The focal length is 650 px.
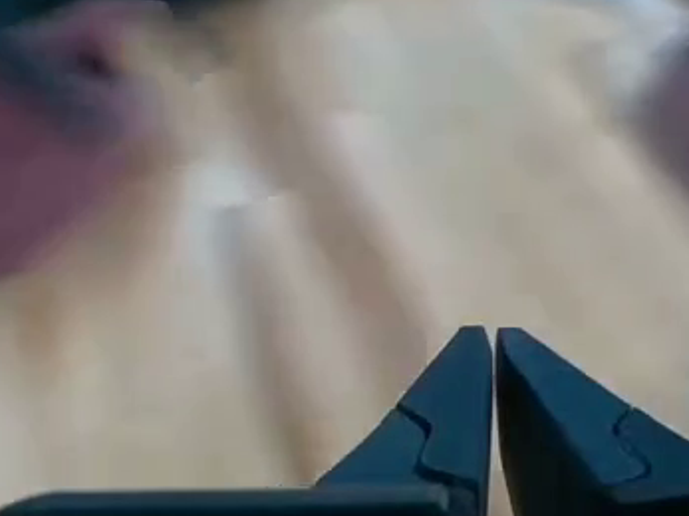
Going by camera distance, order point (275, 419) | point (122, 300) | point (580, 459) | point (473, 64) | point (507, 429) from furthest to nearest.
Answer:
point (473, 64) > point (122, 300) > point (275, 419) > point (507, 429) > point (580, 459)

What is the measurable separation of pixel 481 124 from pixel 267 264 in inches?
6.60

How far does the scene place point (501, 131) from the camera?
1.338 feet

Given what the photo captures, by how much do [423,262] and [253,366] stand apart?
0.105 meters

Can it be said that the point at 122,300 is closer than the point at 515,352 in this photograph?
No

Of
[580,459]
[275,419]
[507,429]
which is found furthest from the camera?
[275,419]

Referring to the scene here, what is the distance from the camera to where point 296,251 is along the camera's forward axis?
0.369 metres

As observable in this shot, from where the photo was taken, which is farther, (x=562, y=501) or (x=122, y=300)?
(x=122, y=300)

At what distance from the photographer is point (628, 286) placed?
1.097 feet

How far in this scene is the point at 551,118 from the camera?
41.1 cm

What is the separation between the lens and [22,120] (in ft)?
1.146

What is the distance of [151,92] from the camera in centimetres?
45.6

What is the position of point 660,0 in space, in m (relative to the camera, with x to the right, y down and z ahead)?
(0.249, -0.204, 0.473)

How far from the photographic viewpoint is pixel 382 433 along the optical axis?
0.069 meters

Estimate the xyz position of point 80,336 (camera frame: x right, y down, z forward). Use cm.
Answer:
(-13.2, 4.0, 35.1)

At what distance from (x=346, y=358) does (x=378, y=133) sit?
6.23 inches

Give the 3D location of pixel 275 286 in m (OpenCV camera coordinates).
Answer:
(-0.036, 0.015, 0.357)

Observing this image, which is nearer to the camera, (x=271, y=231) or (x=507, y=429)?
(x=507, y=429)

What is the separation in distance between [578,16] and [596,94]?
0.089 metres

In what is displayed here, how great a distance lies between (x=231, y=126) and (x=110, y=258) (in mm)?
116

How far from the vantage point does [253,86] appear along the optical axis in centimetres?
45.1

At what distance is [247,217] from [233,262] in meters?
0.032

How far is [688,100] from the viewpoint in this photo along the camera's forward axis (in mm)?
353
